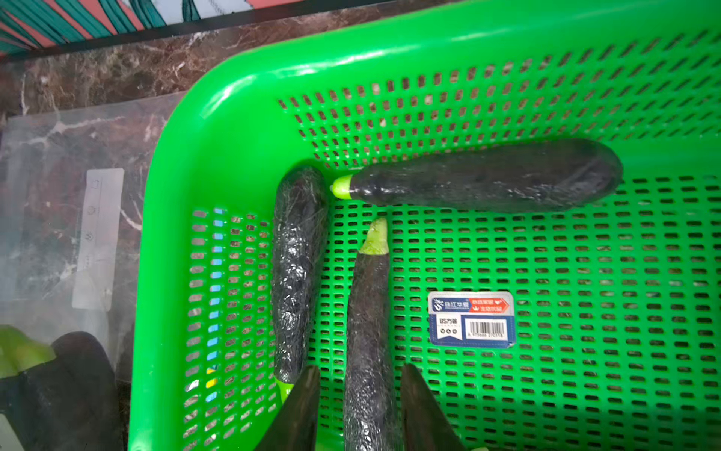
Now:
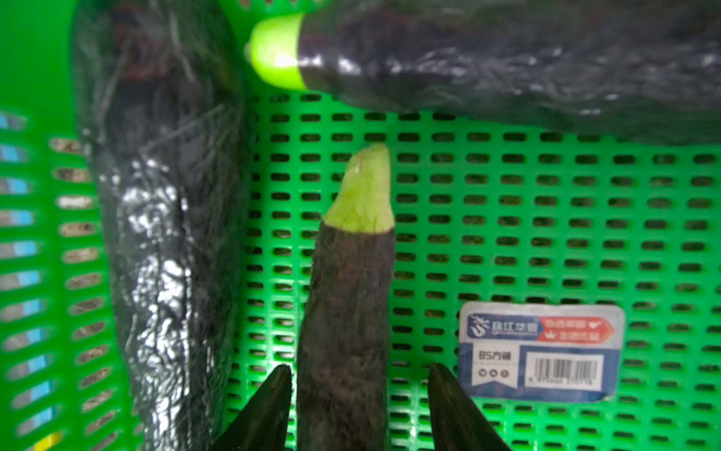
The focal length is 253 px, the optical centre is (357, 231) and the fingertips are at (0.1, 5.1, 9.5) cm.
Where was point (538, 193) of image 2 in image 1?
[459, 236]
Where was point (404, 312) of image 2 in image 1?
[399, 298]
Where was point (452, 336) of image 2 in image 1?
[425, 311]
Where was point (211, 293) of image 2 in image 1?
[311, 282]
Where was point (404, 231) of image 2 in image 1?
[397, 256]
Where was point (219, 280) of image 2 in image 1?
[314, 276]
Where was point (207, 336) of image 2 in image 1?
[308, 302]
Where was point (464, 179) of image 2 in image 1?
[424, 231]
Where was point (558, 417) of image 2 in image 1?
[488, 357]
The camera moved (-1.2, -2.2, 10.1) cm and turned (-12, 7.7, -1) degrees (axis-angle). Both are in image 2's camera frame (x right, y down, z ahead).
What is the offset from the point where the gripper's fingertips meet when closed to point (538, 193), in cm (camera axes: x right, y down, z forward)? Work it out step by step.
In image 1: (459, 236)
Lens distortion: small
Without the rotation = (459, 236) rotated by (12, -7.7, 1) degrees = (423, 185)
Shift in x = 423 − 538 = -115 px
Pixels from centre = 423 − 357 = 66 px
Depth = (focal length × move right − pixels from centre × move ahead) / shift = (253 × (-1.2) − 66 × 10.1) / (-115) = (-303.6 − 666.6) / (-115) = -970.2 / (-115) = 8.4 cm
Right of the camera = (x − centre x) × depth / focal length = (538 − 357) × 8.4 / 253 = 6.0 cm
Down from the camera = (y − centre y) × depth / focal length = (193 − 231) × 8.4 / 253 = -1.3 cm
Offset = (right, down, depth) − fingertips = (6.0, -1.3, 8.4) − (0.1, 5.1, 9.5) = (5.9, -6.4, -1.1) cm
Between the fingers? no
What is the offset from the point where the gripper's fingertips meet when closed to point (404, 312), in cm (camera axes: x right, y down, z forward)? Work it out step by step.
In image 1: (399, 298)
Lens distortion: small
Without the rotation = (399, 298) rotated by (12, -7.7, 1) degrees = (363, 243)
Shift in y = 243 − 312 = -69 px
Pixels from centre = 243 − 231 = 12 px
Depth = (focal length × move down − pixels from centre × move ahead) / shift = (253 × (-2.2) − 12 × 10.1) / (-69) = (-556.6 − 121.2) / (-69) = -677.8 / (-69) = 9.8 cm
Right of the camera ≈ 1.9 cm
Down from the camera ≈ 2.9 cm
Offset = (right, down, depth) − fingertips = (1.9, 2.9, 9.8) − (0.1, 5.1, 9.5) = (1.8, -2.2, 0.3) cm
Between the fingers? maybe
